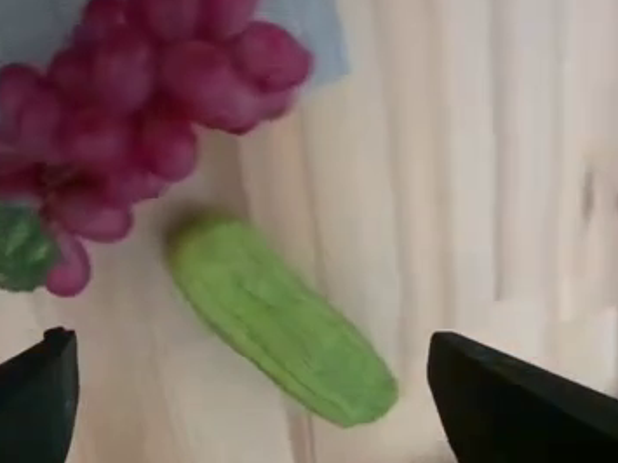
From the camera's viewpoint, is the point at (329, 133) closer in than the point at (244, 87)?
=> No.
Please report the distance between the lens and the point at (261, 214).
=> About 23.2 centimeters from the camera.
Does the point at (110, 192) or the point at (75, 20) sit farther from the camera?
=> The point at (75, 20), by depth.
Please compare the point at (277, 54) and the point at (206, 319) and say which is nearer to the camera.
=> The point at (277, 54) is closer to the camera.
